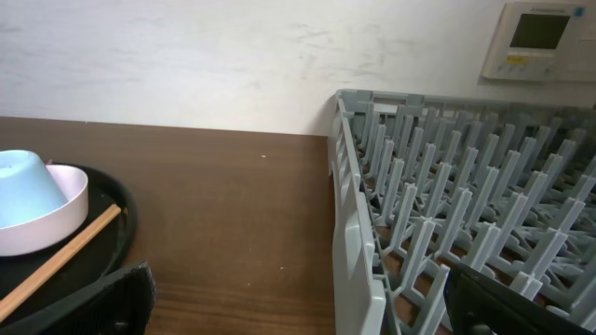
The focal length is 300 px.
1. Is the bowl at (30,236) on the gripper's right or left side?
The bowl at (30,236)? left.
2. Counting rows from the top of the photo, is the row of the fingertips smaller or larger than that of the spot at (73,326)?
The row number is smaller for the fingertips.
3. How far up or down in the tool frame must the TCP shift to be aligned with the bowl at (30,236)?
The gripper should go 11.7 cm down.
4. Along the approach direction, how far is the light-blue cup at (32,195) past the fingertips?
18.9 cm forward.
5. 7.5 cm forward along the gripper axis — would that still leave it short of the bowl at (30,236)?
Yes
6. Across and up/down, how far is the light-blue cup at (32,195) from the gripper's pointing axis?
Go 26.7 cm left and 8.2 cm down.
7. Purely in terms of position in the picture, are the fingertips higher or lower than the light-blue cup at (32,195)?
The fingertips are lower in the picture.
